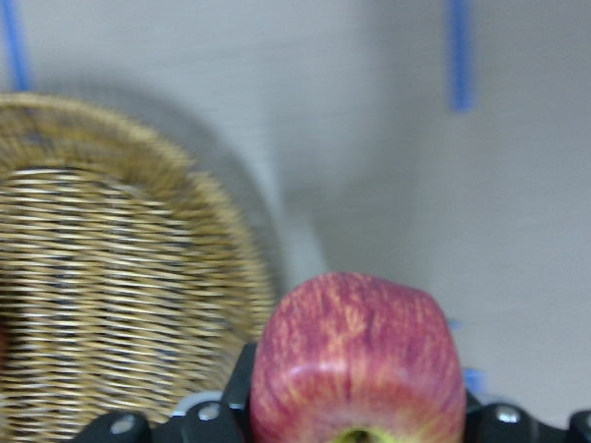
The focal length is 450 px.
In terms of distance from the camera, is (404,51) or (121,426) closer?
(121,426)

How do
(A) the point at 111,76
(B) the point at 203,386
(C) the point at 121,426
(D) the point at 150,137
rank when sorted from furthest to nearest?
(B) the point at 203,386
(A) the point at 111,76
(D) the point at 150,137
(C) the point at 121,426

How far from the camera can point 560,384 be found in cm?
27.2

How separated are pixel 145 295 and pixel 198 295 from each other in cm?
3.1

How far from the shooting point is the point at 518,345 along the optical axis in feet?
0.880

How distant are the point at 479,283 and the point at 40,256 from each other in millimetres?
253

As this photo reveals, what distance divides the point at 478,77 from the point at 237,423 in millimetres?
219

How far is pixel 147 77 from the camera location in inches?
9.78

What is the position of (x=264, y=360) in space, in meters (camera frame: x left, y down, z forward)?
(0.008, 0.037, 0.120)

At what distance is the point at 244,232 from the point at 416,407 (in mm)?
154

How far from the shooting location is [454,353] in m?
0.119

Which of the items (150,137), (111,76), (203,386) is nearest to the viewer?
(150,137)

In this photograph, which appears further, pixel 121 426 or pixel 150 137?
pixel 150 137

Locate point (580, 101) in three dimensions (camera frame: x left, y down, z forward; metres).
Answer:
(-0.156, -0.065, 0.248)

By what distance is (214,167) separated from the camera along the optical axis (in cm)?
25.4

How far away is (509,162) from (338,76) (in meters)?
0.106

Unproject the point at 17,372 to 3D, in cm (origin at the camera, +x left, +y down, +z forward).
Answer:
(16.5, 9.0, 26.8)

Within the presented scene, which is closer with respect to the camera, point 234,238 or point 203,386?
point 234,238

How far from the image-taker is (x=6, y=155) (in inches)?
9.50

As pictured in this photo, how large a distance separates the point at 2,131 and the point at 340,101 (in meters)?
0.177

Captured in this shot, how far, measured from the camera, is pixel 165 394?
27.0cm

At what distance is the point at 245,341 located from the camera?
25.9cm

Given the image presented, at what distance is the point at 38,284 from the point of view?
26.1 centimetres
